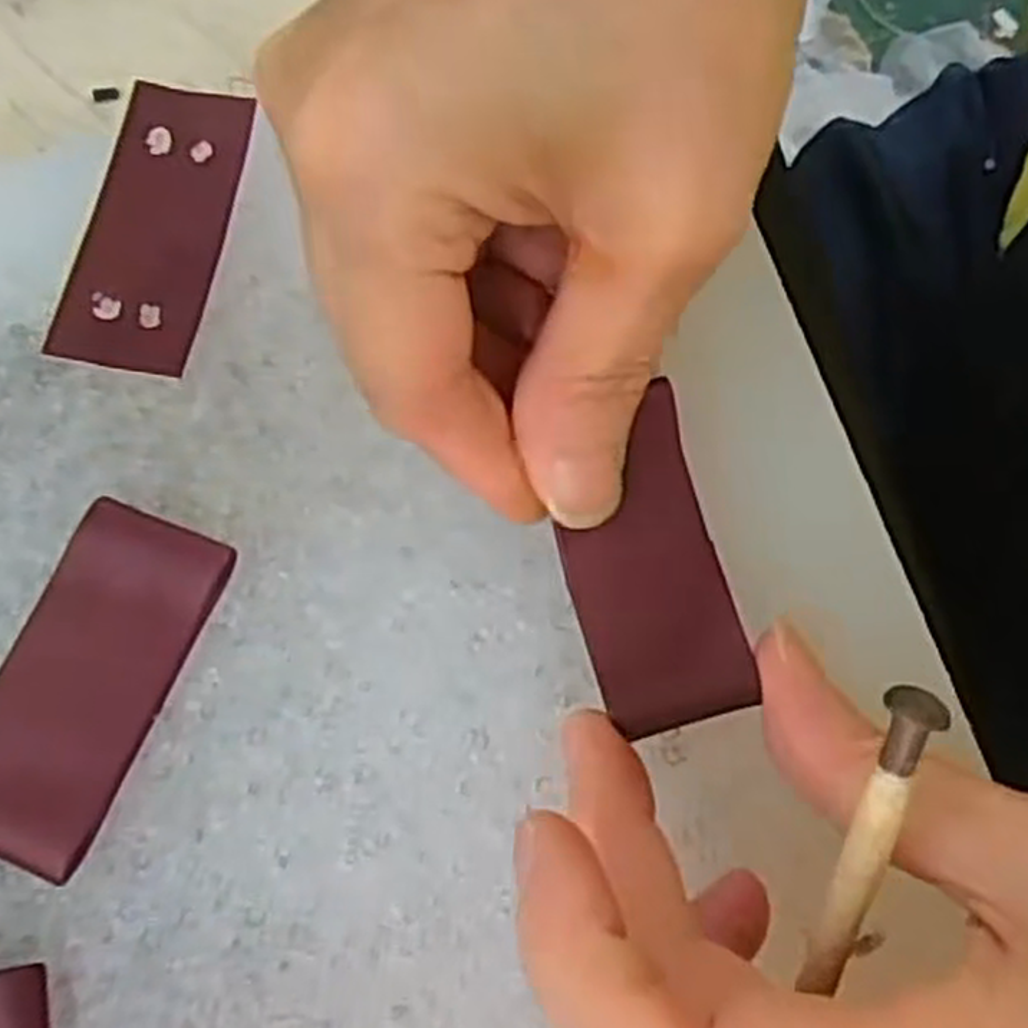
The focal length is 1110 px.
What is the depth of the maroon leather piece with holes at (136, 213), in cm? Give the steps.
Edges: (202, 92), (110, 369)
Physical span ≈ 5.7 cm
Span in the image = √((202 − 110)² + (369 − 92)²) = 292 px
Distance from the camera = focal length × physical span ÷ span in the image = 1110 × 5.7 ÷ 292 = 21.7 cm
